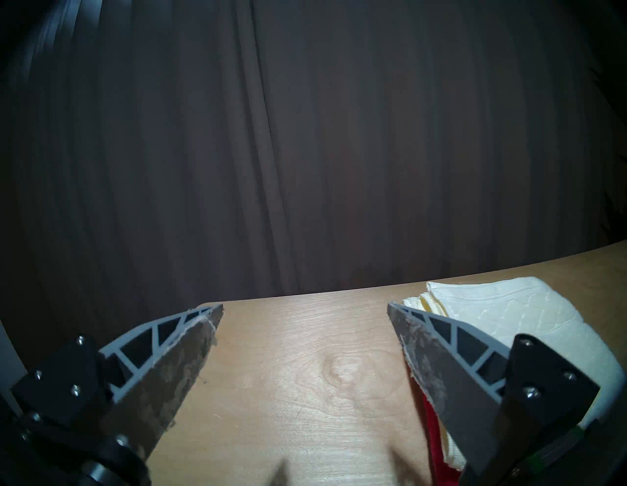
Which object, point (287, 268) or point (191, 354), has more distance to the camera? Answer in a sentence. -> Comparing point (191, 354) and point (287, 268), the more distant object is point (287, 268).
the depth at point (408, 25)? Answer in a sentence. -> Point (408, 25) has a depth from the camera of 28.5 inches.
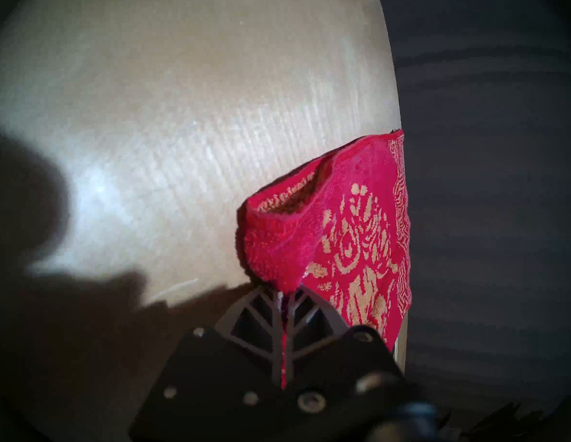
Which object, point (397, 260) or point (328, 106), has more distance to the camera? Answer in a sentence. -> Comparing point (328, 106) and point (397, 260), the more distant object is point (397, 260).
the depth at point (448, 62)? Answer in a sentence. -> Point (448, 62) has a depth from the camera of 25.9 inches.
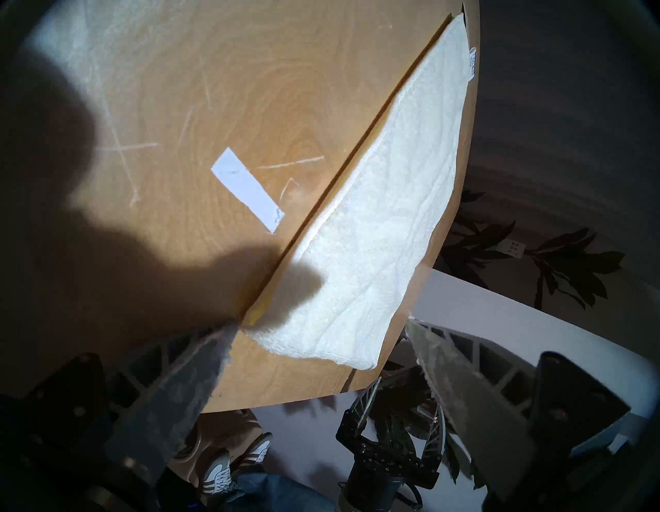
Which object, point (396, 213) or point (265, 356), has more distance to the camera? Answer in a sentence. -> Comparing point (265, 356) and point (396, 213), the more distant object is point (396, 213).
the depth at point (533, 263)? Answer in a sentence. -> Point (533, 263) has a depth from the camera of 44.0 inches.
